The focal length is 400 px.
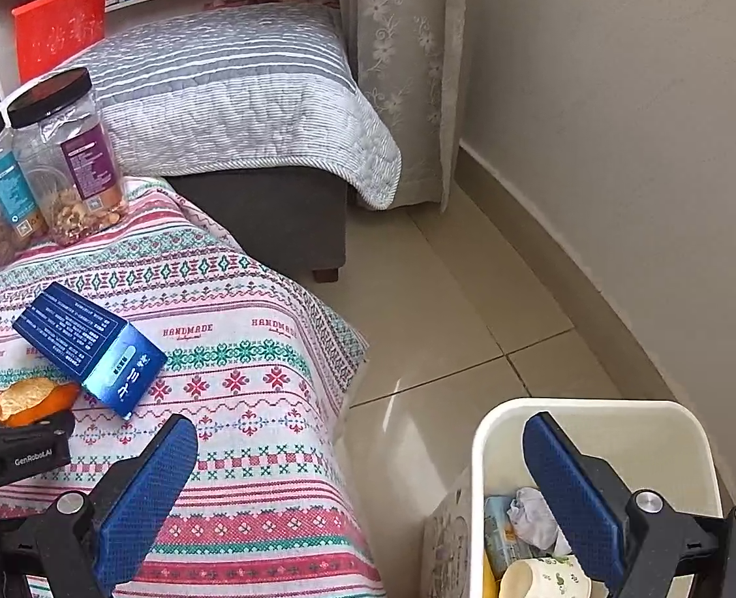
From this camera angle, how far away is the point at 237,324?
288 millimetres

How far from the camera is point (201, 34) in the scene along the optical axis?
464 millimetres

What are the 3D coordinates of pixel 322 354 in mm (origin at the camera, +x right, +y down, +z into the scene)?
(-46, 56, 409)

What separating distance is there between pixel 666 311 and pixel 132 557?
0.637 meters

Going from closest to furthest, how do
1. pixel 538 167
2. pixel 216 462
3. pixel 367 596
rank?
pixel 367 596 → pixel 216 462 → pixel 538 167

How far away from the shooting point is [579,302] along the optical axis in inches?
24.89

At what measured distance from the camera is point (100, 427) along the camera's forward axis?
225 mm

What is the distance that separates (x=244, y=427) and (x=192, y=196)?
1.099ft

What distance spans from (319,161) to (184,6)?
1076mm

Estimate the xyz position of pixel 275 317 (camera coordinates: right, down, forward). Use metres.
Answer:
(-0.071, 0.014, 0.301)

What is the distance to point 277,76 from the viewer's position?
0.389 m

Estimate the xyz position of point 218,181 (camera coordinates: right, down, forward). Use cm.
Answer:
(-18.3, -14.4, 45.5)

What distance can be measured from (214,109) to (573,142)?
21.24 inches

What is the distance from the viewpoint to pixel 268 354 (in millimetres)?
273

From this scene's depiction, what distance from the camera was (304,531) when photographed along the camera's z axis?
0.647 feet

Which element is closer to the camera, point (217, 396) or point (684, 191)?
point (217, 396)

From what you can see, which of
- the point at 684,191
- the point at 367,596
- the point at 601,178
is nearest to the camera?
the point at 367,596

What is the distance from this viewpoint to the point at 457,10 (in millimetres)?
488

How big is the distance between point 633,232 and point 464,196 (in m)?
0.441

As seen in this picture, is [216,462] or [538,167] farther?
[538,167]

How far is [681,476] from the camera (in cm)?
24.2

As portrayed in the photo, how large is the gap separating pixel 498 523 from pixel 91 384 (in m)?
0.404

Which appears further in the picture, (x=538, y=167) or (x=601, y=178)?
(x=538, y=167)
